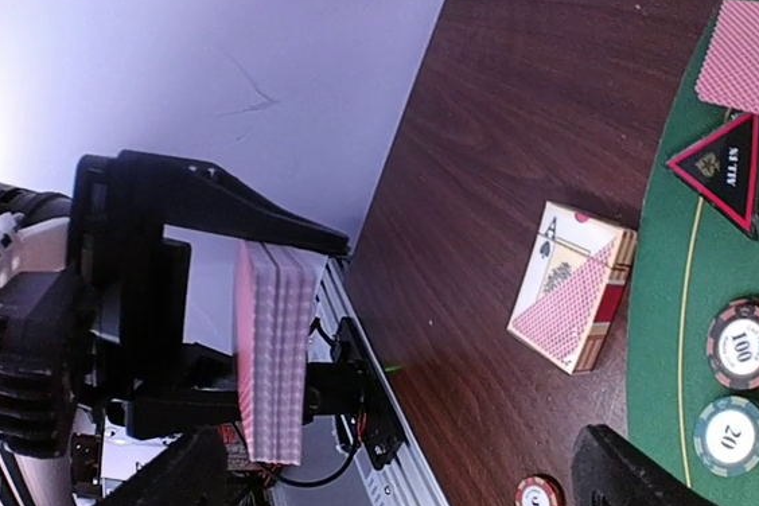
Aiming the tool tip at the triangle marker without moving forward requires 16.1 cm to the right and 3.6 cm up.
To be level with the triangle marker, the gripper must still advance 11.6 cm.
